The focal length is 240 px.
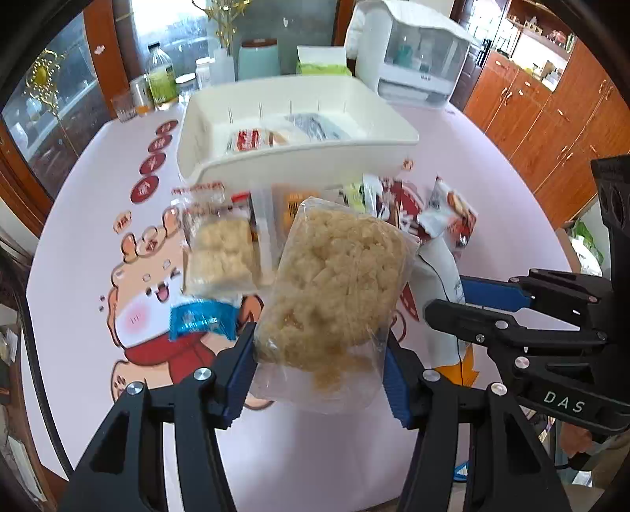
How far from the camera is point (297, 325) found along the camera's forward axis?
0.321 ft

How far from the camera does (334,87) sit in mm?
379

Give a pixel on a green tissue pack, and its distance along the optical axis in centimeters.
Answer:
(321, 63), 43.8 centimeters

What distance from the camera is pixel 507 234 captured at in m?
0.331

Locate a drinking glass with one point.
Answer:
(123, 106)

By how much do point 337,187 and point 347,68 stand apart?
403mm

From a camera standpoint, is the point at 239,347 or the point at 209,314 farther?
the point at 209,314

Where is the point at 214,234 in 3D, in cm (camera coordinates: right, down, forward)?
(-9.5, -3.1, 21.7)

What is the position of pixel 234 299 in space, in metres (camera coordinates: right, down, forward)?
(-0.078, 0.032, 0.232)

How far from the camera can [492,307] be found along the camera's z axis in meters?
0.126

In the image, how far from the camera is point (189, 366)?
0.207 metres

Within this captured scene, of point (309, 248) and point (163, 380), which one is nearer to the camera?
point (309, 248)

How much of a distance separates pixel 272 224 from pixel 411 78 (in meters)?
0.508

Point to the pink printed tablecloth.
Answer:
(79, 221)

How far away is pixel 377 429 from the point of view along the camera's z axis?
7.67 inches

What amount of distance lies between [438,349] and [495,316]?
4.8 cm

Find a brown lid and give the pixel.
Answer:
(256, 43)

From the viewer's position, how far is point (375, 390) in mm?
102

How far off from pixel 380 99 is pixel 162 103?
52.0 cm

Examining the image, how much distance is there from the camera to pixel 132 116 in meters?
0.416

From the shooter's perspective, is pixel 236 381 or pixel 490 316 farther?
pixel 490 316
